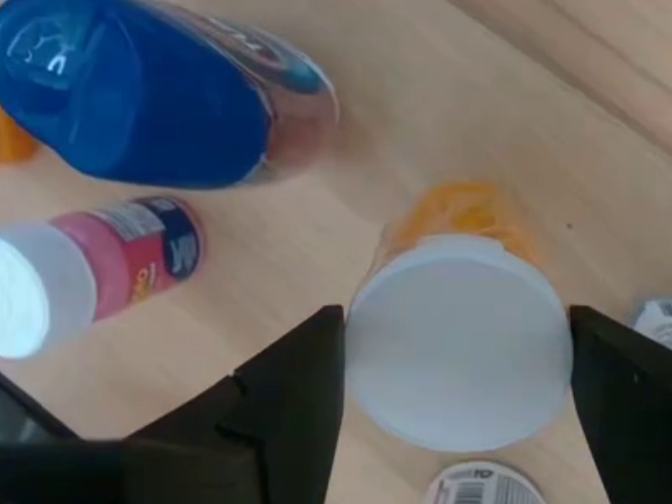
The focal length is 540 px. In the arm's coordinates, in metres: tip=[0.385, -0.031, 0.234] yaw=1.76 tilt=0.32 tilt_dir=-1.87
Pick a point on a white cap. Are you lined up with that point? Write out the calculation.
White cap: at (457, 331)
Spot straight below the gripper: (461, 326)
Offset right in the picture ≈ 0.000 m
Offset up in the picture ≈ 0.000 m
Picture right, in the arm's axes = (cos(yaw), sin(yaw)) = (cos(1.76), sin(1.76)) = (-0.188, 0.982)
Picture up, in the arm's axes = (-sin(yaw), cos(yaw)) = (-0.982, -0.188)
Move = offset right · picture right + offset up · picture up = 0.000 · (-0.188, 0.982) + 0.000 · (-0.982, -0.188) = (0.000, 0.000) m
Target = tip + move = (0.385, -0.031) + (0.000, 0.000) = (0.385, -0.031) m
Distance to move = √(0.000² + 0.000²) = 0.000 m
Lined up (within 0.02 m)? 0.000 < 0.02, so yes
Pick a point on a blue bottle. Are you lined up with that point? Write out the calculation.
Blue bottle: at (169, 97)
Spot straight below the gripper: (461, 326)
Offset right in the picture ≈ -0.066 m
Offset up in the picture ≈ 0.045 m
Picture right, in the arm's axes = (cos(yaw), sin(yaw)) = (cos(1.76), sin(1.76)) = (-0.188, 0.982)
Picture up, in the arm's axes = (-sin(yaw), cos(yaw)) = (-0.982, -0.188)
Move = offset right · picture right + offset up · picture up = -0.066 · (-0.188, 0.982) + 0.045 · (-0.982, -0.188) = (-0.032, -0.073) m
Target = tip + move = (0.385, -0.031) + (-0.032, -0.073) = (0.353, -0.104) m
Distance to move = √((-0.032)² + (-0.073)²) = 0.080 m
Lined up (within 0.02 m)? 0.080 ≥ 0.02, so no
